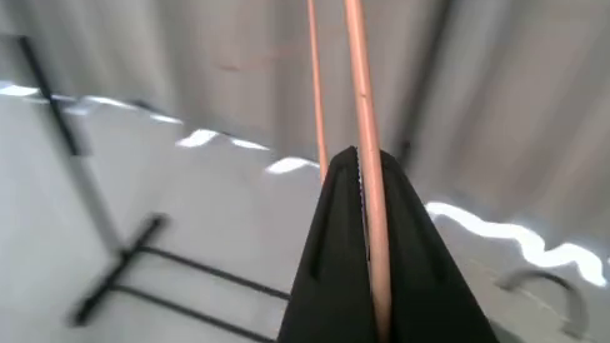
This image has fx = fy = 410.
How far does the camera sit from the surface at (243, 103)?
153 centimetres.
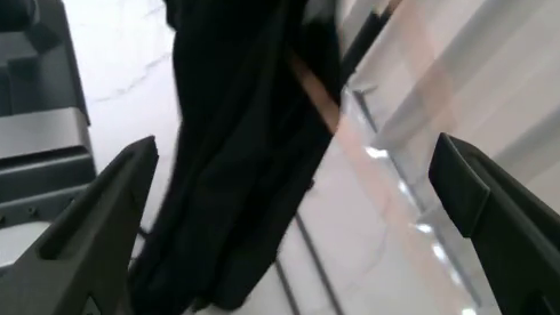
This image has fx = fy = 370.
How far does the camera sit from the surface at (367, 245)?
137 centimetres.
